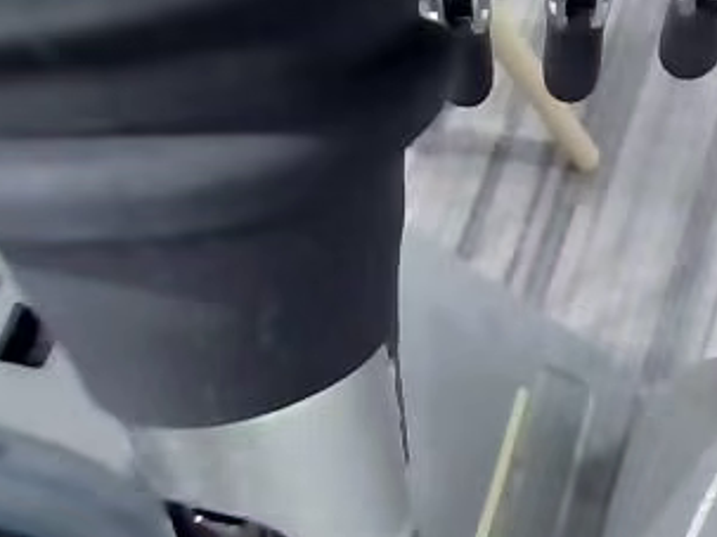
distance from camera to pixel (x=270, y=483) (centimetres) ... 6.5
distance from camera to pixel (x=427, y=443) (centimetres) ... 36.9
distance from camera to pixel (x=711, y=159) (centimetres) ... 54.5
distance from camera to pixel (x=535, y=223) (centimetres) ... 62.5
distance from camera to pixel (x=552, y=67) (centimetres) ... 17.2
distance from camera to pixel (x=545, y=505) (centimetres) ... 49.3
